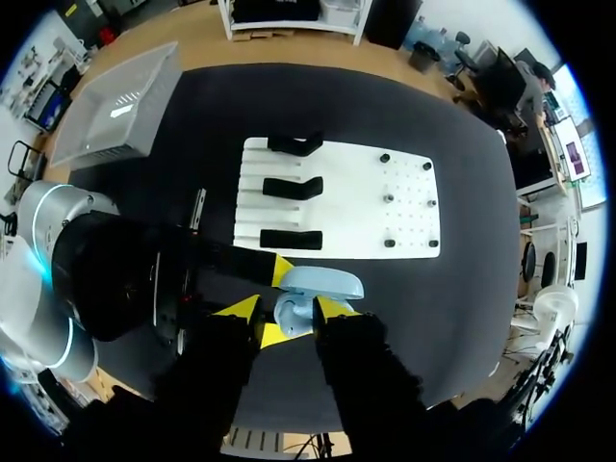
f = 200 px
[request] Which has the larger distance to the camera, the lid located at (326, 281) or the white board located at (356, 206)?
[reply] the white board
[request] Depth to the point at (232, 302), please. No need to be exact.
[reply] 24 cm
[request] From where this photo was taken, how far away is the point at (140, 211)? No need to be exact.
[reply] 25 cm
